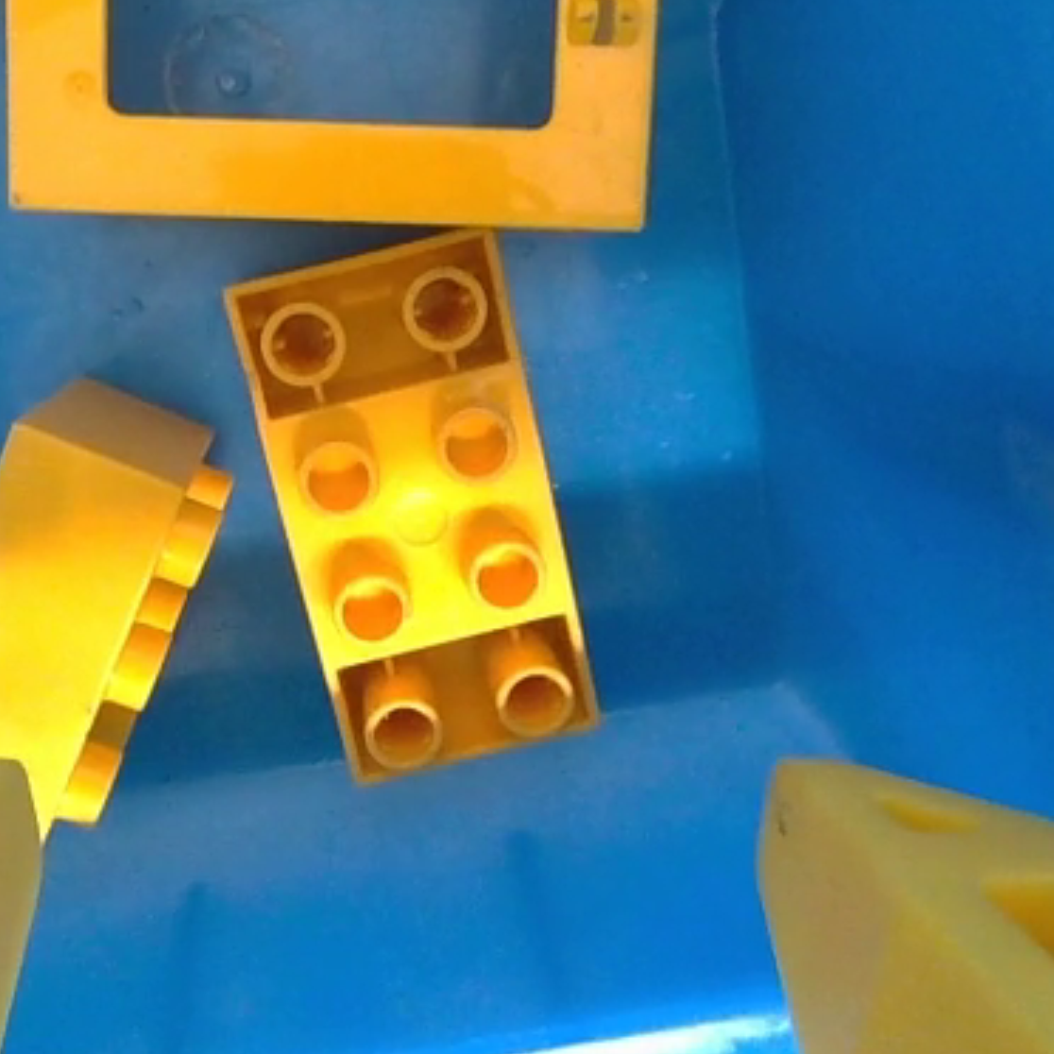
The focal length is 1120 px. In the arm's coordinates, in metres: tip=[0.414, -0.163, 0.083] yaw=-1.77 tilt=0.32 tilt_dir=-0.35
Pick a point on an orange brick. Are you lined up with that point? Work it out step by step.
Orange brick: at (412, 548)
Where the gripper would land: (380, 655)
Gap right in the image: about 0.004 m
Gap up in the image: about 0.013 m
Image right, in the arm's axes = (cos(yaw), sin(yaw)) = (cos(-1.77), sin(-1.77)) = (-0.198, -0.980)
Image up, in the arm's axes = (-sin(yaw), cos(yaw)) = (0.980, -0.198)
Move = gap right * image right + gap up * image up = 0.004 * (-0.198, -0.980) + 0.013 * (0.980, -0.198) = (0.012, -0.006) m
Goal = tip + move = (0.414, -0.163) + (0.012, -0.006) = (0.426, -0.169) m
Distance to move = sqrt(0.012^2 + (-0.006)^2) = 0.013 m
Lined up (within 0.02 m)? 0.013 < 0.02, so yes
